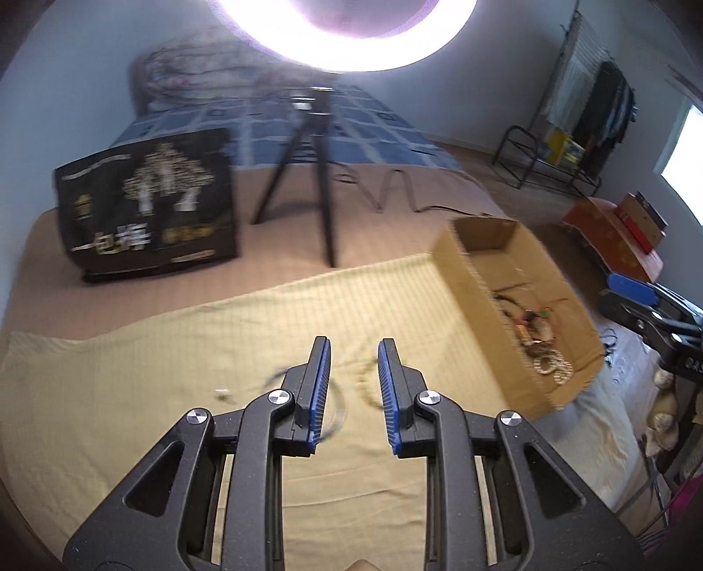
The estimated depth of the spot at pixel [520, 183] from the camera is 149.9 cm.
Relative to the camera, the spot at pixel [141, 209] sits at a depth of 21.4 cm.
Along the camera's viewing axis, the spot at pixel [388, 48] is 18.8 cm out.
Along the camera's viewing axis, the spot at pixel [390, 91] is 134.8 cm out.
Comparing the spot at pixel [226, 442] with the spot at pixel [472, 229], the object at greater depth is the spot at pixel [472, 229].
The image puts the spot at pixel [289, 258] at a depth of 32.1 cm.
